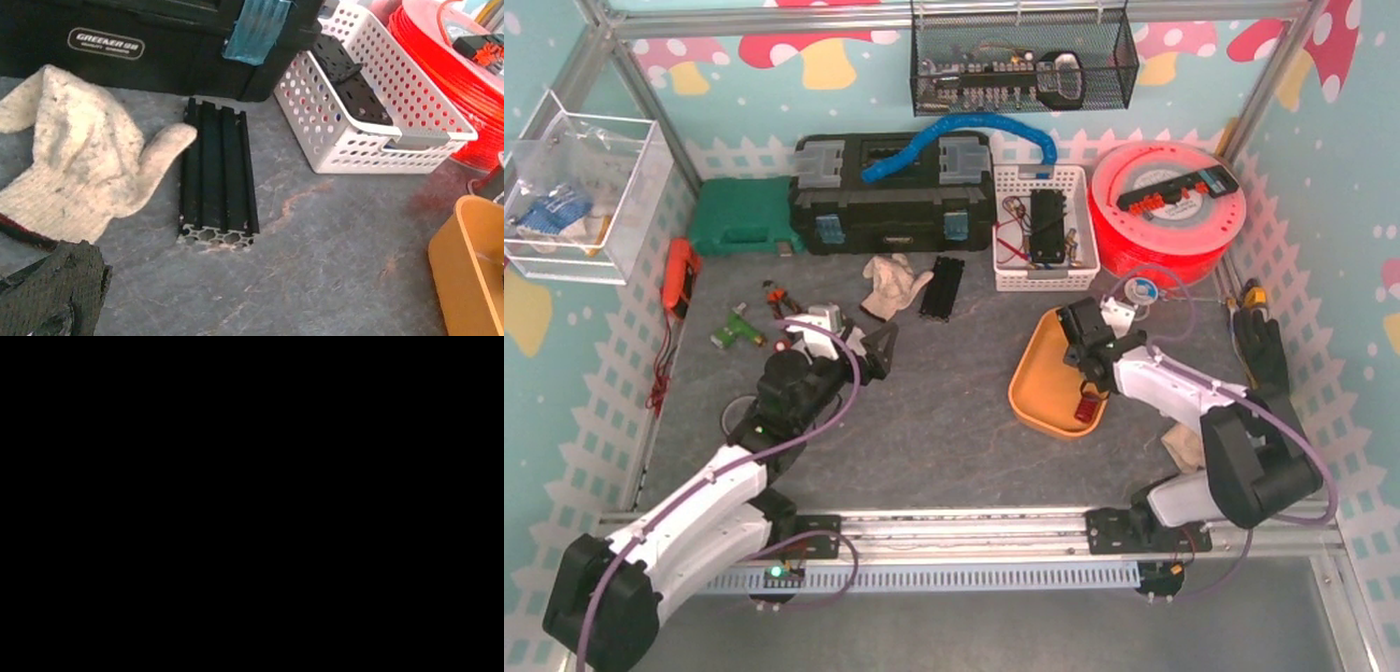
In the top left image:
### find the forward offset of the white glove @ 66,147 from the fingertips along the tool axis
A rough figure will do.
Around 7 inches

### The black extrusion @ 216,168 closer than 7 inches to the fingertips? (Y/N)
N

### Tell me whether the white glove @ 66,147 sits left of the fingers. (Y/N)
Y

